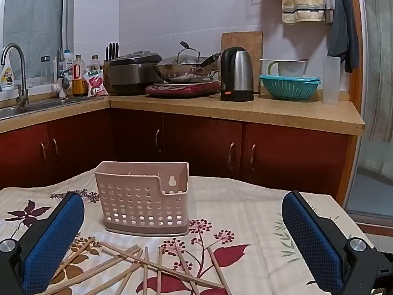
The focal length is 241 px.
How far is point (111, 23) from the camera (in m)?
1.783
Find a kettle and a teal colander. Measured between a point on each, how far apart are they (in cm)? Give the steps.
Kettle: pixel (235, 74), depth ≈ 95.9 cm
Teal colander: pixel (288, 86), depth ≈ 95.7 cm
Gap across the image ≈ 24.1 cm
Depth gap = 95.9 - 95.7 = 0.2 cm
Total distance = √(gap across the image² + depth gap²) = √(24.1² + 0.2²) = 24.1 cm
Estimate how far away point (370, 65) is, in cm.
109.9
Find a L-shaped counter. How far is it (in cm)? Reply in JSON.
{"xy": [223, 109], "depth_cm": 84.3}
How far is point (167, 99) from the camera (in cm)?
112.2
